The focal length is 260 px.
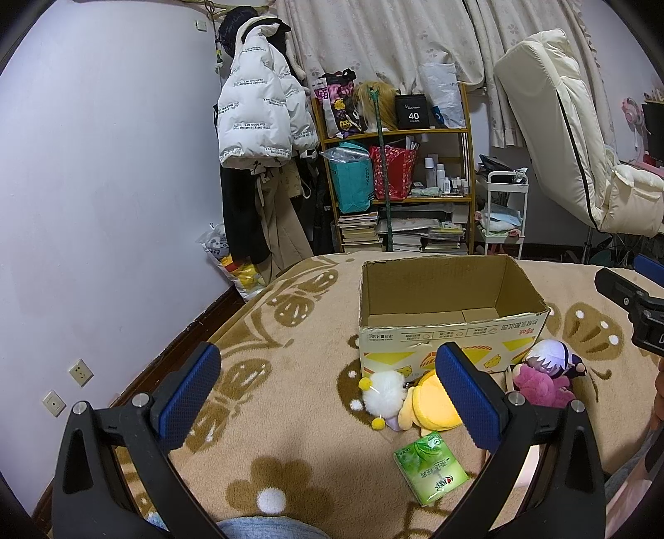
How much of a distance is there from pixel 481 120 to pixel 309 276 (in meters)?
1.248

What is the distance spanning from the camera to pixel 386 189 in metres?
1.043

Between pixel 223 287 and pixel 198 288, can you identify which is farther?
pixel 223 287

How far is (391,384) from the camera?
0.268 m

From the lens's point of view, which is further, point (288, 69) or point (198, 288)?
point (198, 288)

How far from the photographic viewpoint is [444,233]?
115.1 cm

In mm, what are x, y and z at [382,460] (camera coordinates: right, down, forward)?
(61, 215, 226)

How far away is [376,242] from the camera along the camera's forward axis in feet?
4.089

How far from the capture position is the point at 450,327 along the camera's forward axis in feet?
0.807

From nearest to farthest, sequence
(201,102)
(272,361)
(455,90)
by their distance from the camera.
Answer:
1. (272,361)
2. (455,90)
3. (201,102)

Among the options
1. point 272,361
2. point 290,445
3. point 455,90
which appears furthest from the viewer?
point 455,90

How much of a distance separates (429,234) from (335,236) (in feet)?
1.558

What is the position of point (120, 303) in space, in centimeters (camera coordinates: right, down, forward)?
(-86.9, 13.7, 80.2)

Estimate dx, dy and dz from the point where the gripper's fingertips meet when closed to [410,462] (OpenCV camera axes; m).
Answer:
(0.083, 0.158, 0.062)

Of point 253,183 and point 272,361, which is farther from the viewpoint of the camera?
point 253,183

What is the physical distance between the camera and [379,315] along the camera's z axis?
0.430 meters

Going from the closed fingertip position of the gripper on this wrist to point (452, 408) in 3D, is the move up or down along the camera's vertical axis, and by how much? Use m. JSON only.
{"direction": "down", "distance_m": 0.116}

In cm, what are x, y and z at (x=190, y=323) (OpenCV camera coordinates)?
(-70.0, 26.7, 114.6)

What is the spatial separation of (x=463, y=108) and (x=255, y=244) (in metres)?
1.151

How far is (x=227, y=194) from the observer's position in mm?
1060

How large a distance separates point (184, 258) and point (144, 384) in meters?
0.638

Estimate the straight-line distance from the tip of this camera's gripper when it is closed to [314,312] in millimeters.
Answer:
368

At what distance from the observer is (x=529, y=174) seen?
3.361ft

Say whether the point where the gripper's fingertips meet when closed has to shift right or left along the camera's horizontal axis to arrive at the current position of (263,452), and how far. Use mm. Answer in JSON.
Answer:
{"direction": "left", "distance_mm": 78}

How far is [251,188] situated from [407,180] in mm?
706

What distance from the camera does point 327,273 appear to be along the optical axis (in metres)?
0.613

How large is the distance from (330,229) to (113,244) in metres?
1.046
